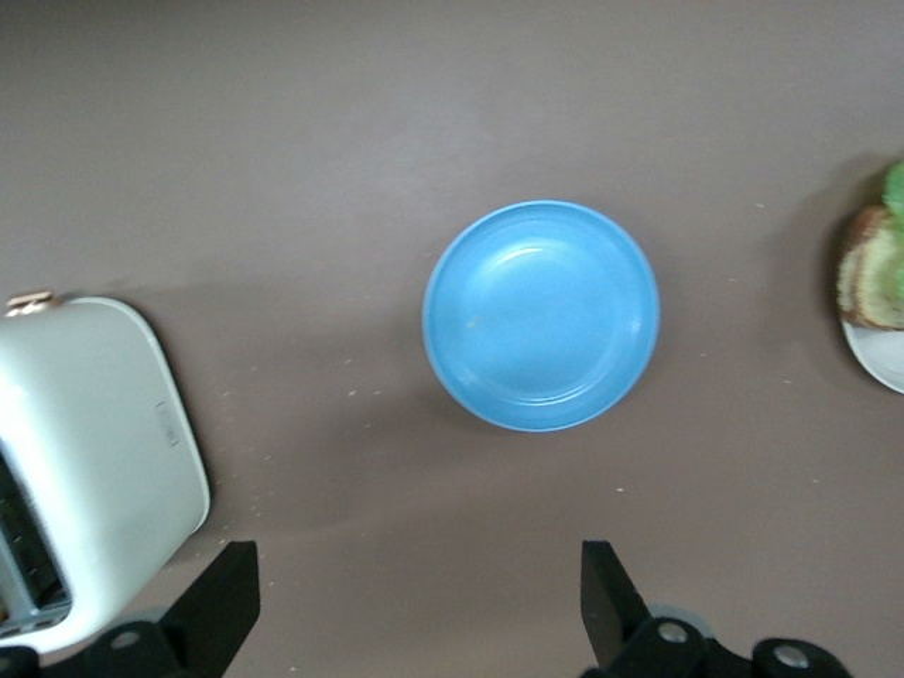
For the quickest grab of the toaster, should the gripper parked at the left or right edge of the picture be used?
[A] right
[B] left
B
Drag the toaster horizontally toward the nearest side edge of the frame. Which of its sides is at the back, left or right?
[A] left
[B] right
B
